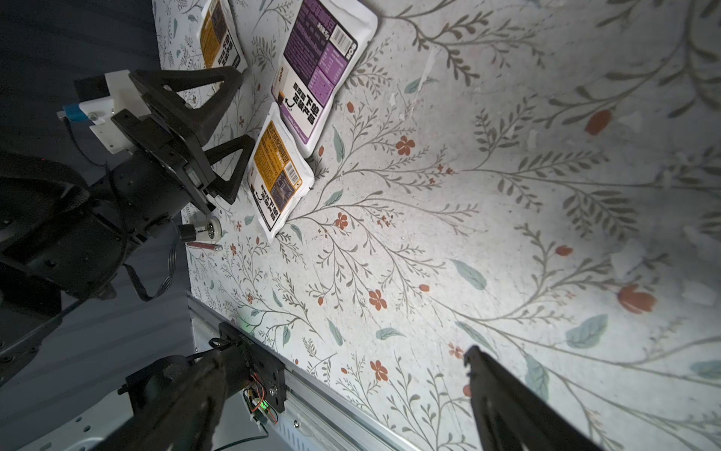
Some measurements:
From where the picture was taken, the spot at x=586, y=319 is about 13.3 cm away.
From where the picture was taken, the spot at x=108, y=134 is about 23.0 cm away.
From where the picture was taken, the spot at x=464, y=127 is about 16.1 cm away.
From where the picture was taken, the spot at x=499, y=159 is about 15.0 cm away.
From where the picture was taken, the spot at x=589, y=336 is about 13.3 cm away.
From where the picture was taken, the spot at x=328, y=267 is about 26.2 cm away.
